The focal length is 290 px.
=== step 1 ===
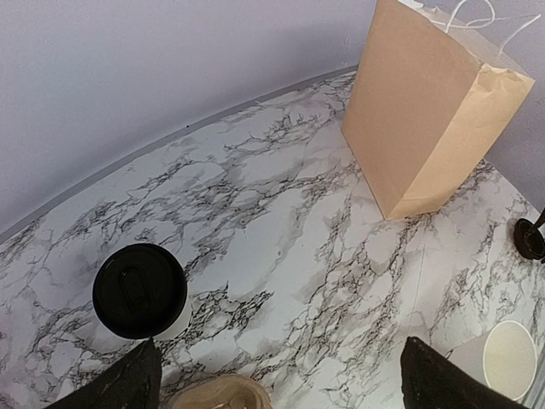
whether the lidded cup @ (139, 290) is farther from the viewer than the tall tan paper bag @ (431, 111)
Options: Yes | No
No
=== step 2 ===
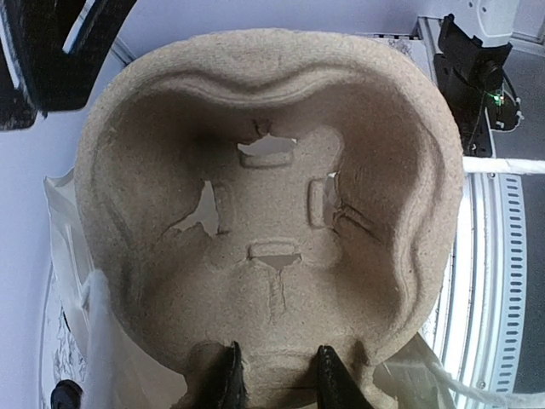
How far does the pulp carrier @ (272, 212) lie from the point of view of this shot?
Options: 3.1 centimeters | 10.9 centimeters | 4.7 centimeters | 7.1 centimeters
10.9 centimeters
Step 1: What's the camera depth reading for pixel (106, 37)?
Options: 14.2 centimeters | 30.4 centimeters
30.4 centimeters
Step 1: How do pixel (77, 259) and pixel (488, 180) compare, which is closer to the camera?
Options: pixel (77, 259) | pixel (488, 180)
pixel (77, 259)
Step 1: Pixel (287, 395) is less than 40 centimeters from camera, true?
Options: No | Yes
Yes
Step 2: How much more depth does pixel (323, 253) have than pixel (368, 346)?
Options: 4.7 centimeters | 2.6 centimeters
2.6 centimeters
